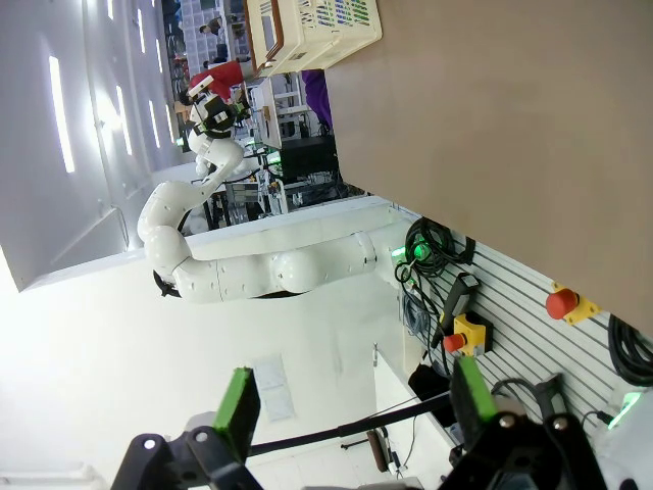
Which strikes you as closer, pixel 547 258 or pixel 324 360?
pixel 547 258

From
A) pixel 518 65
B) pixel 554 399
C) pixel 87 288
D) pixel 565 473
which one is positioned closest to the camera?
pixel 565 473

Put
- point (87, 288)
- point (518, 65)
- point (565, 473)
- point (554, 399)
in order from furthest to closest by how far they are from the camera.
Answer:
point (87, 288)
point (554, 399)
point (518, 65)
point (565, 473)

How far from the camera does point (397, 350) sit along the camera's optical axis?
135.6 centimetres

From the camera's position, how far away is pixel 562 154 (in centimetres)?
33.7

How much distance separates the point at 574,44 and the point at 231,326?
1207mm

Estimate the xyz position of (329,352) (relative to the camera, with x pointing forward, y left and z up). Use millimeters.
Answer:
(1313, -44, -344)

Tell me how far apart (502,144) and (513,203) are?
0.079m

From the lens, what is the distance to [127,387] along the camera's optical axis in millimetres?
1258

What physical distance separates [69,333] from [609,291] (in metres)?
1.543

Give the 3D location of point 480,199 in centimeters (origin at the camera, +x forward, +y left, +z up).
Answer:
(51.1, -24.1, 8.5)

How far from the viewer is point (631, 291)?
0.273 m

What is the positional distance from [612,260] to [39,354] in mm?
1728

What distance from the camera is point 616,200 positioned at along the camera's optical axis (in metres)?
0.275

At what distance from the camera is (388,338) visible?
52.82 inches

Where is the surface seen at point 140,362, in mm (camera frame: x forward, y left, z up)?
(1239, 656, -392)

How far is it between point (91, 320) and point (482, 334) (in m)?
1.257

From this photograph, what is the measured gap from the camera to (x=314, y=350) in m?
1.303

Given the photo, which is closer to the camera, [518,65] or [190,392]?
[518,65]

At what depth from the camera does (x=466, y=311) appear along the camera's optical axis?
0.767 m

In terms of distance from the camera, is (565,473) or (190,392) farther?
(190,392)

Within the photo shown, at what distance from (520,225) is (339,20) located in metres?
0.448

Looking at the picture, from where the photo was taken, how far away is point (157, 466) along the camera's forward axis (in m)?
0.100
